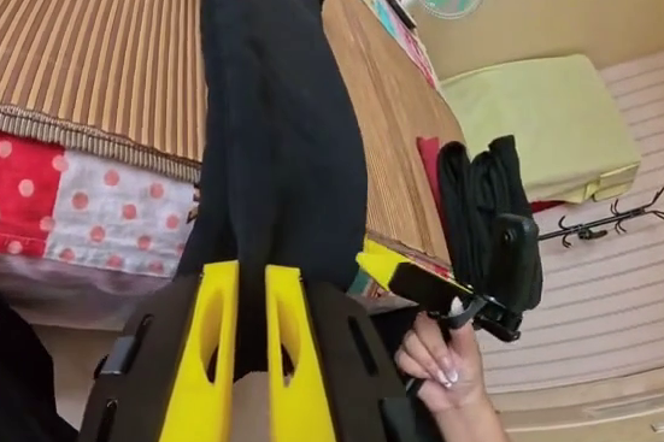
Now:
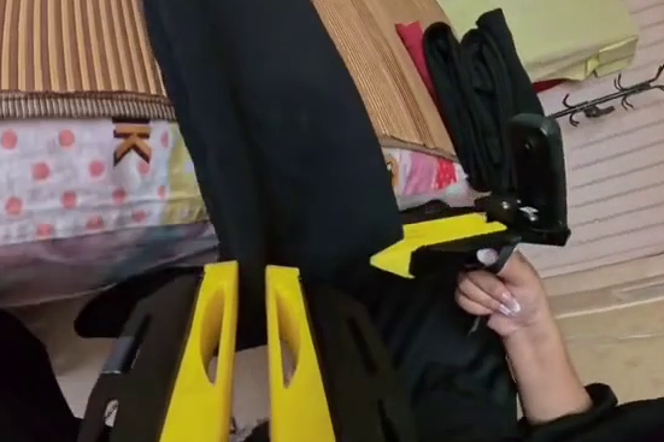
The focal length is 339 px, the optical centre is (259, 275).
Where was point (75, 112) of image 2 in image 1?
[169, 171]
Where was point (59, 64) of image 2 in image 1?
[161, 124]
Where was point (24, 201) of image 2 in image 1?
[107, 233]
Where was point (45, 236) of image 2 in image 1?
[113, 267]
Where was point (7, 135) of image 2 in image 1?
[112, 173]
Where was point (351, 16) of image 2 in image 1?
[382, 125]
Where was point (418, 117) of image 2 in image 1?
[423, 225]
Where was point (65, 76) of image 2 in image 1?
[165, 137]
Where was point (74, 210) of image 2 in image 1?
[144, 252]
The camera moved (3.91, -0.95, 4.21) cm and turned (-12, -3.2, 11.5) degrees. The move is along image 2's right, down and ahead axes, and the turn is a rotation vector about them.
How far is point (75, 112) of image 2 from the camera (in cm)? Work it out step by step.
Same point in image 1: (169, 171)
Lens distortion: too large to triangulate
Depth ≈ 16.8 cm
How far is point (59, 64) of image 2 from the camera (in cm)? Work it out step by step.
Same point in image 1: (161, 124)
Lens distortion: too large to triangulate
Depth ≈ 16.2 cm
